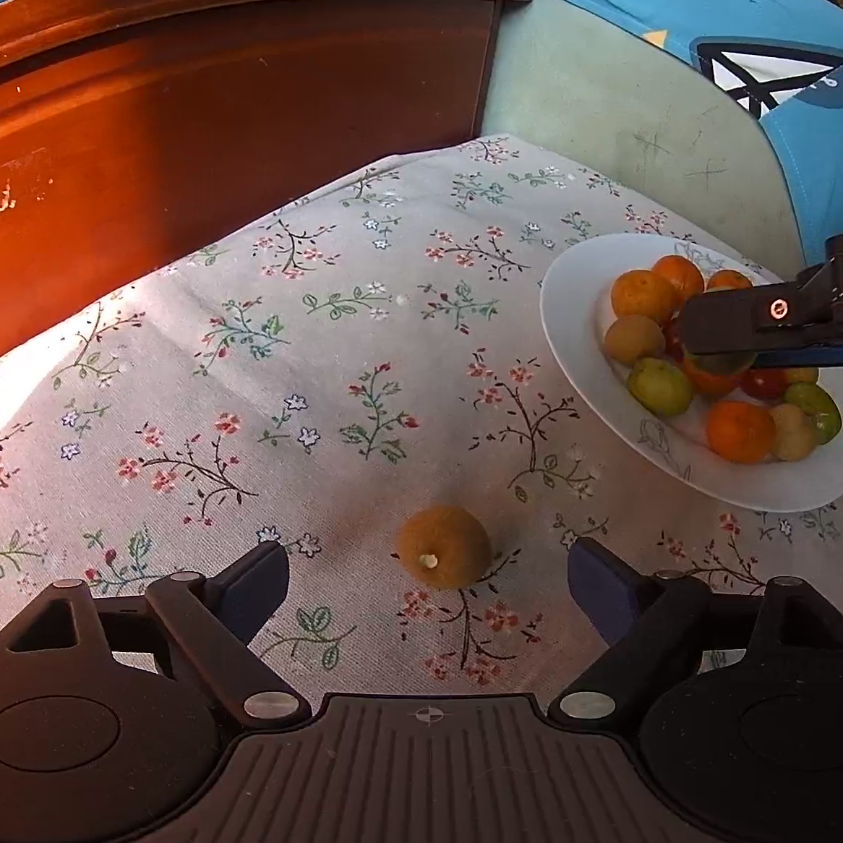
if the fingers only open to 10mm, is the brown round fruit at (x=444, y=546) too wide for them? yes
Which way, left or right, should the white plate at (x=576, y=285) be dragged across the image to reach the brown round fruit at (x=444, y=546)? left
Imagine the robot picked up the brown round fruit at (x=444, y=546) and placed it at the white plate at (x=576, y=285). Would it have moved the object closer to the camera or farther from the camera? farther
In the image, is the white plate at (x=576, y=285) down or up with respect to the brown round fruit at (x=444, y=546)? up
